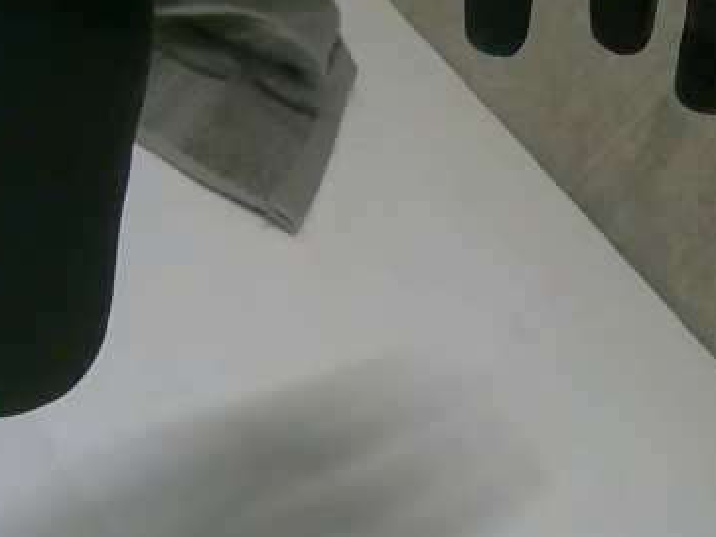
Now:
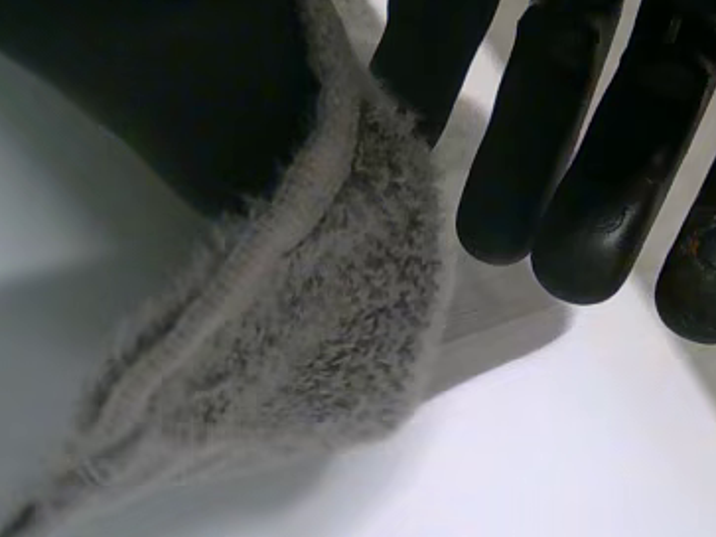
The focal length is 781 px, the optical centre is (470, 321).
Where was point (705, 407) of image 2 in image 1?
out of view
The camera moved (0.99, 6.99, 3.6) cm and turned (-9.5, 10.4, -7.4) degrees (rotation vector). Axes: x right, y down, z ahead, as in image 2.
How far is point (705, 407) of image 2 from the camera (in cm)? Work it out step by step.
Same point in image 1: out of view, so can't triangulate
Depth by eye: about 63.5 cm
